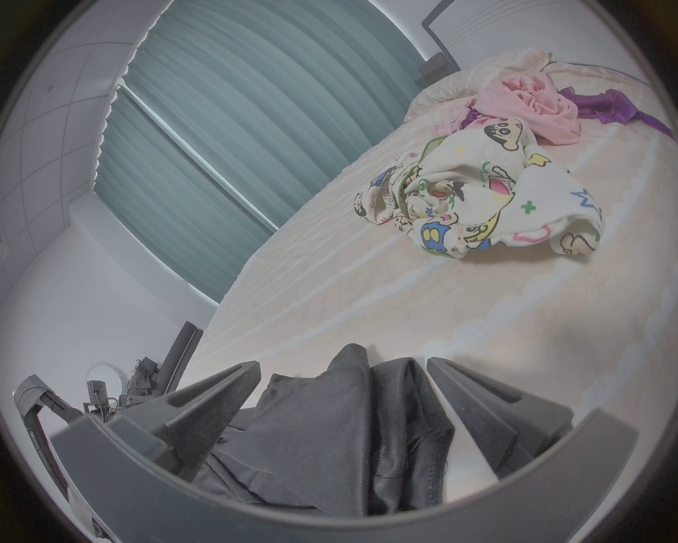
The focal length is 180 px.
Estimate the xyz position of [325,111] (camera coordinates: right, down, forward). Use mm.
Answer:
(-88, -1122, 1029)

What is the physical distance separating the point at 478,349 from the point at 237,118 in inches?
68.04

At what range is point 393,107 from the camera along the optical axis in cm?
100.4

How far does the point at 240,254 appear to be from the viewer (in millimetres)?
1794

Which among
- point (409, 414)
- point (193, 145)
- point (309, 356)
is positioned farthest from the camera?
point (193, 145)

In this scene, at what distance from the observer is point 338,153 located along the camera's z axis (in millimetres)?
1216

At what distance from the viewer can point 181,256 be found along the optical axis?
1.774 m

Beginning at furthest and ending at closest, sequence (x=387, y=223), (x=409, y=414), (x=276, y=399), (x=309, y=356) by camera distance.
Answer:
(x=387, y=223) > (x=309, y=356) > (x=276, y=399) > (x=409, y=414)

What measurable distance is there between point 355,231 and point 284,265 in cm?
27.0

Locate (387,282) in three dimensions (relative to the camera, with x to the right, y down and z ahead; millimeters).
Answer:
(52, 11, 191)

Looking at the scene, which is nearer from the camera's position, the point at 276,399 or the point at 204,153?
the point at 276,399

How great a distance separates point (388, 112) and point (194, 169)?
1645 mm

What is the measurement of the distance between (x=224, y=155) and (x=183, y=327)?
192.0cm

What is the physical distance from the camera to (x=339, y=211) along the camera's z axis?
1.557ft

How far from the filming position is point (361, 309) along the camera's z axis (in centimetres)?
19.3

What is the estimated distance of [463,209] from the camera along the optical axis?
0.135m

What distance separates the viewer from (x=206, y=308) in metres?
2.097

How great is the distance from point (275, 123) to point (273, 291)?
1.325m

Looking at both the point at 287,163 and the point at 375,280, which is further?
the point at 287,163

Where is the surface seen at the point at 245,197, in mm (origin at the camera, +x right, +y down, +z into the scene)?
(-800, -641, 1412)

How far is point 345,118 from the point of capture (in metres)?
1.060

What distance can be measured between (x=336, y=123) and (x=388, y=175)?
1262 mm

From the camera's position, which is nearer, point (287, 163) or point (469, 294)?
point (469, 294)
